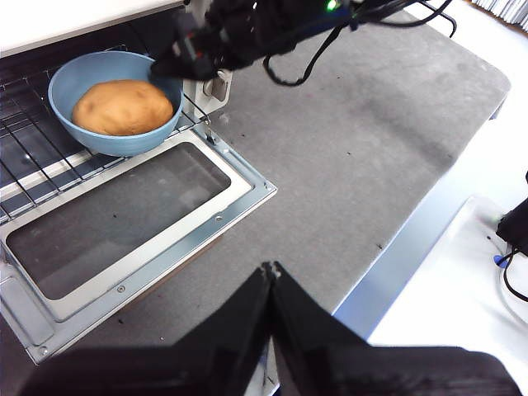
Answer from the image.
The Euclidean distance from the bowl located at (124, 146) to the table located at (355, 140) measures 14.6 inches.
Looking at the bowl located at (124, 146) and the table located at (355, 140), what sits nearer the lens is the bowl.
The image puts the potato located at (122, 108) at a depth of 14.7 inches.
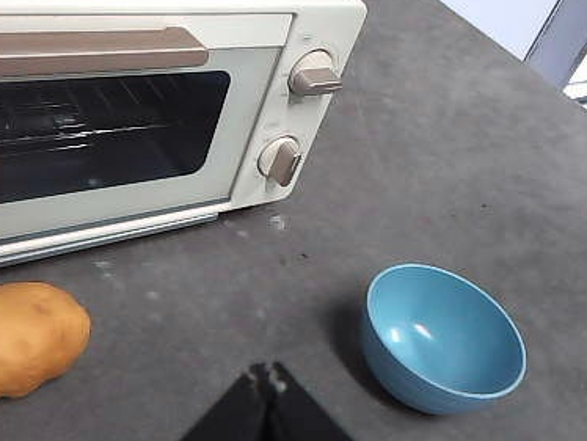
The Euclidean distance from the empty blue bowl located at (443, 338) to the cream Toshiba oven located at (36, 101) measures 13.4 inches.
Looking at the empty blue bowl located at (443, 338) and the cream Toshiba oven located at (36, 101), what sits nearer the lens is the cream Toshiba oven.
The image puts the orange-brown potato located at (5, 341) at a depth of 15.3 inches.
